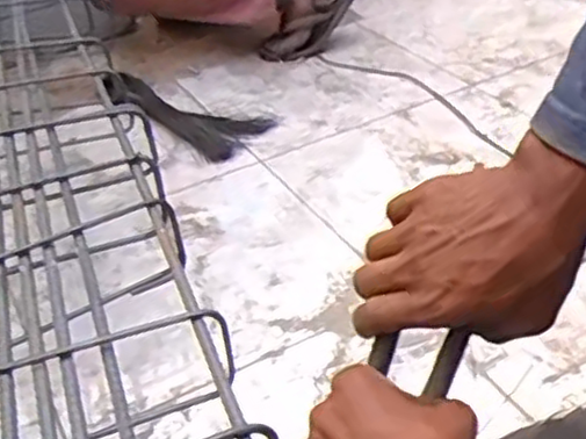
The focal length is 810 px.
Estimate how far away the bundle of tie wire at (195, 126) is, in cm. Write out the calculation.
Endpoints: (101, 78), (269, 130)
Real span ≈ 29.6 cm
Span in the image = √((269 − 101)² + (130 − 78)²) = 176 px
Distance from the camera = focal length × real span / span in the image = 810 × 29.6 / 176 = 136.2 cm
